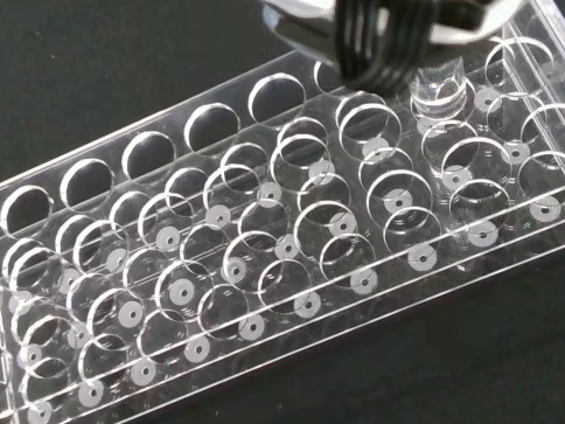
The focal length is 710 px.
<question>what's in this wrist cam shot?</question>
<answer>A clear plastic rack with rows of round holes sits at an angle on a dark surface, with part of the gripper at the top of the frame.</answer>
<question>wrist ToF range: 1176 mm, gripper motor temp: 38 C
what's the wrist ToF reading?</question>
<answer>1176 mm</answer>
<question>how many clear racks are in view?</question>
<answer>Just one</answer>
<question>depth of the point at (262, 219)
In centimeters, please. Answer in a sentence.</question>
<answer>It's 30 cm away.</answer>
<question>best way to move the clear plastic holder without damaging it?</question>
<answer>Grip it gently by its outer edges and keep it level so nothing in it tips out.</answer>
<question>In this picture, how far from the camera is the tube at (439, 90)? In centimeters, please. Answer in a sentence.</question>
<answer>The depth is 29 cm.</answer>
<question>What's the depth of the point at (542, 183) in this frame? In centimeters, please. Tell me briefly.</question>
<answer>Close to 27 cm.</answer>
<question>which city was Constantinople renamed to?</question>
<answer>Constantinople is now called Istanbul.</answer>
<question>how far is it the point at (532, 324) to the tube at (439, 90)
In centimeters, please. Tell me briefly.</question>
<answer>Estimated: 10 cm.</answer>
